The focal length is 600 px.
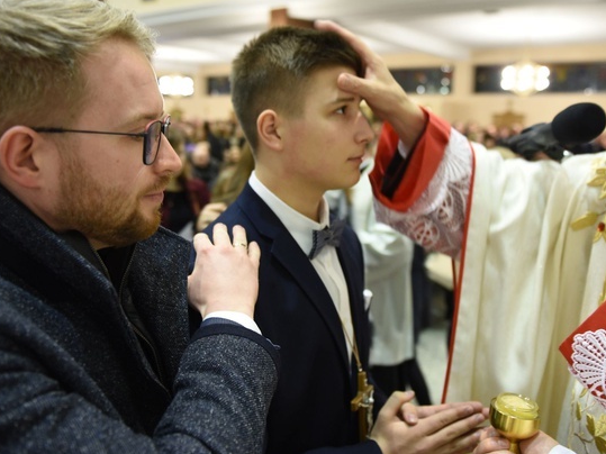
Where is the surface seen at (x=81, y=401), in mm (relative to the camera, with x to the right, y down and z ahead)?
(-288, 228, 801)

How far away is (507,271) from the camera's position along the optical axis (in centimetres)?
158

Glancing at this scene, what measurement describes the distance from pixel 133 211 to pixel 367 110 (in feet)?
10.3

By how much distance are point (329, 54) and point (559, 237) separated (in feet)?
2.62

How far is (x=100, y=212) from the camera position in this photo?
1025mm

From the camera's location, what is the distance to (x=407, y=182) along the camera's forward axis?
1.68 metres

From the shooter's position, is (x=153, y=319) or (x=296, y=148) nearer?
(x=153, y=319)

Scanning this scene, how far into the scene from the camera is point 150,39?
3.64 ft

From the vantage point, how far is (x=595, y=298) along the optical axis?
147 centimetres

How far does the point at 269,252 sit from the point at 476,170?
2.08 ft

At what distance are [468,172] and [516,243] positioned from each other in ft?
0.76

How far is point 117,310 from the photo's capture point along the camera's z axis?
37.2 inches

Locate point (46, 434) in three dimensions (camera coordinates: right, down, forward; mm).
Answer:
(-312, 253, 753)

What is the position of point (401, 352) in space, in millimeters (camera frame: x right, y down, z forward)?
(579, 730, 3471)

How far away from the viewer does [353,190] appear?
343cm

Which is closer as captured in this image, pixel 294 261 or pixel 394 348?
pixel 294 261

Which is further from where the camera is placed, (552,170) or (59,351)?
(552,170)

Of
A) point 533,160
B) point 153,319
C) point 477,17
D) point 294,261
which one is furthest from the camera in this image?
point 477,17

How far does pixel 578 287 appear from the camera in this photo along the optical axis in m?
1.59

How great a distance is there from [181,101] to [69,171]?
19.7 meters

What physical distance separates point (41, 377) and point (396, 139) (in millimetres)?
1229

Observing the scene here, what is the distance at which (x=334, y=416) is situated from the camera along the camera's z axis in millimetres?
1473

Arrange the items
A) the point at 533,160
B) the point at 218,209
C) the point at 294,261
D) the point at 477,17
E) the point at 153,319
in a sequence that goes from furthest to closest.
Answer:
the point at 477,17 > the point at 218,209 > the point at 533,160 > the point at 294,261 > the point at 153,319
